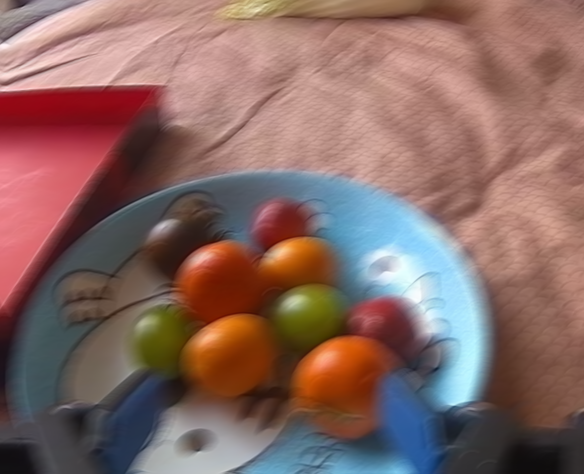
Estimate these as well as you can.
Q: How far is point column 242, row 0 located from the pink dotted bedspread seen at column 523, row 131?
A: The vector from point column 242, row 0 to the pink dotted bedspread seen at column 523, row 131 has a length of 33.1 cm.
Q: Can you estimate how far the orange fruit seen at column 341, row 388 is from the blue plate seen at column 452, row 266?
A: The orange fruit seen at column 341, row 388 lies at a distance from the blue plate seen at column 452, row 266 of about 8.5 cm.
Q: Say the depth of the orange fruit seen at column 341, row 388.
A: From where the picture was taken, the orange fruit seen at column 341, row 388 is about 18.1 cm away.
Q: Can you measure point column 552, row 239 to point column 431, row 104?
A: A string stretched from point column 552, row 239 to point column 431, row 104 would measure 14.3 cm.
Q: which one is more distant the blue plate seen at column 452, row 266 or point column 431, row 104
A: Ranking the blue plate seen at column 452, row 266 and point column 431, row 104 by depth, the farther comes out as point column 431, row 104.
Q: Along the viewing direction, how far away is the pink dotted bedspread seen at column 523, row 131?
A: In this image, the depth of the pink dotted bedspread seen at column 523, row 131 is roughly 32.1 cm.
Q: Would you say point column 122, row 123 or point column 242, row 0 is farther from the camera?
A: Out of point column 122, row 123 and point column 242, row 0, the one further from the camera is point column 242, row 0.
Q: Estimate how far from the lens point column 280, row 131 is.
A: The estimated depth of point column 280, row 131 from the camera is 36.1 cm.
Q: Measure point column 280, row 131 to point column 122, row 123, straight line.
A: The direct distance between point column 280, row 131 and point column 122, row 123 works out to 12.4 cm.
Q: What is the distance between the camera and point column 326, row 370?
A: Point column 326, row 370 has a depth from the camera of 18.5 cm.
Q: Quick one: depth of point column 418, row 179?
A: The distance between the camera and point column 418, row 179 comes out to 29.7 cm.
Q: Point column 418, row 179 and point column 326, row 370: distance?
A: The distance from point column 418, row 179 to point column 326, row 370 is 15.0 cm.
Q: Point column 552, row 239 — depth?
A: From the lens, point column 552, row 239 is about 24.8 cm away.
